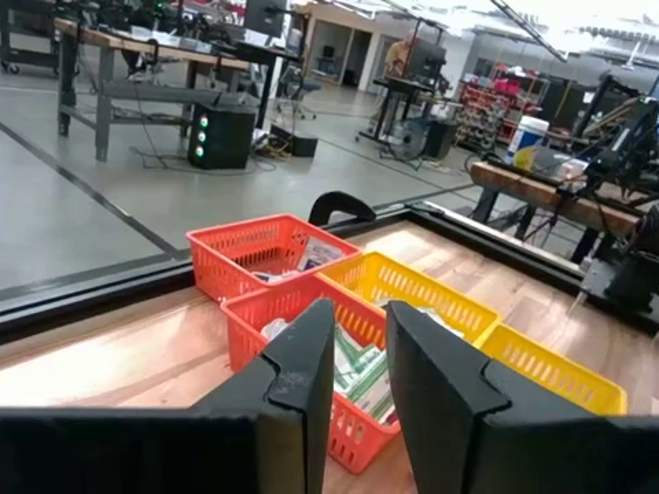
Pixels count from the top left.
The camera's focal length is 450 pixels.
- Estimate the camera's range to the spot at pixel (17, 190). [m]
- The depth is 2.133 m.
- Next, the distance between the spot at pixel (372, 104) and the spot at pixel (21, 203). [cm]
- Around 317.7 cm, point to point.
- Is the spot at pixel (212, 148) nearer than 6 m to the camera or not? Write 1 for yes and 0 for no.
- 1
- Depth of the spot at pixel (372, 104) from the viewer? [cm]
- 432.4 cm, roughly.
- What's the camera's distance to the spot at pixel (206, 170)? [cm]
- 295.9 cm from the camera.
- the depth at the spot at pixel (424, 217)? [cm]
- I'd estimate 77.3 cm.
